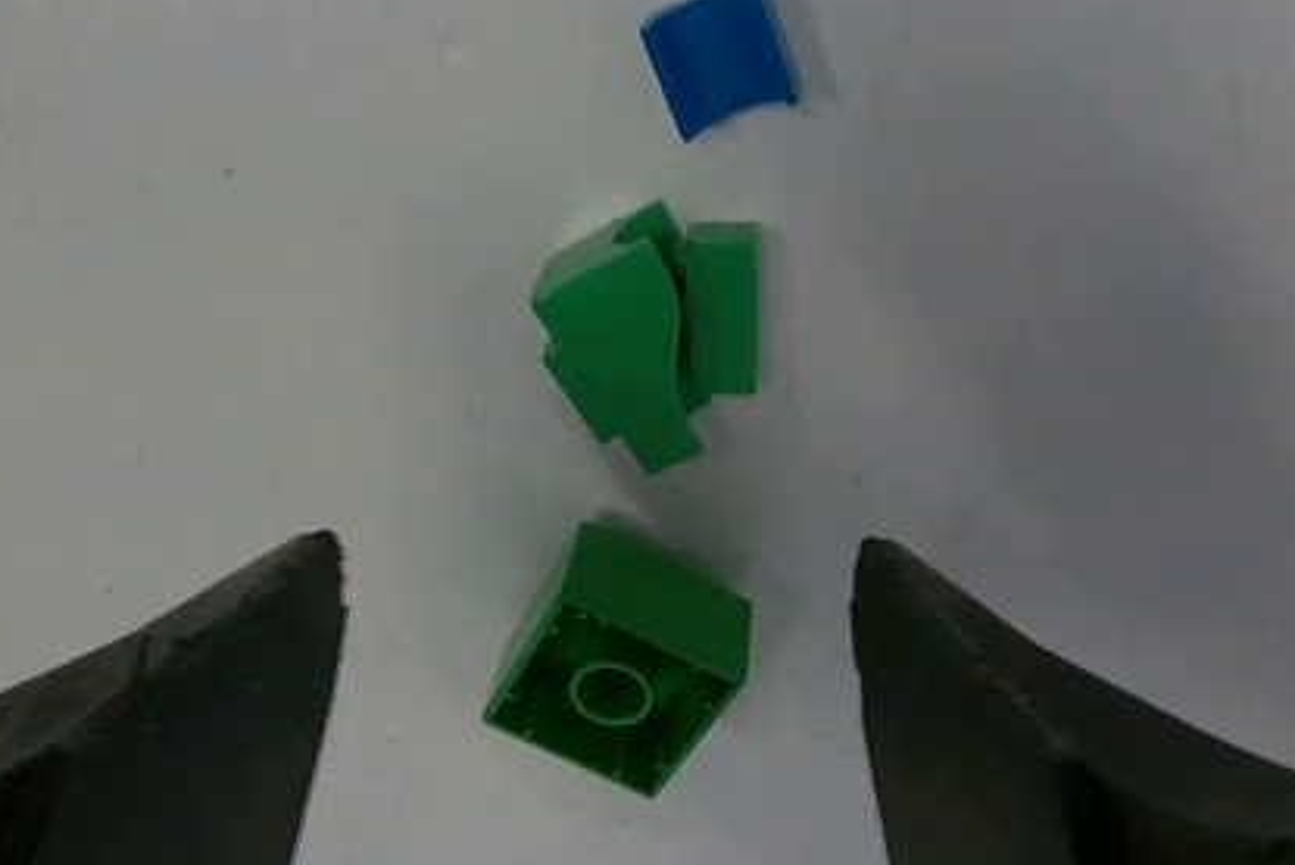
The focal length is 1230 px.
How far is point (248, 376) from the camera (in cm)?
19.6
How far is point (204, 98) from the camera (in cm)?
17.3
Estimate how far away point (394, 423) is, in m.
0.197
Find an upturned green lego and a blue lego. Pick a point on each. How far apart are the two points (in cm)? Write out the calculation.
Upturned green lego: pixel (619, 663), depth ≈ 18.8 cm
Blue lego: pixel (728, 51), depth ≈ 15.6 cm
Difference across the image ≈ 8.6 cm
Depth difference = 18.8 - 15.6 = 3.2 cm
Straight-line distance = √(difference across the image² + depth difference²) = √(8.6² + 3.2²) = 9.2 cm
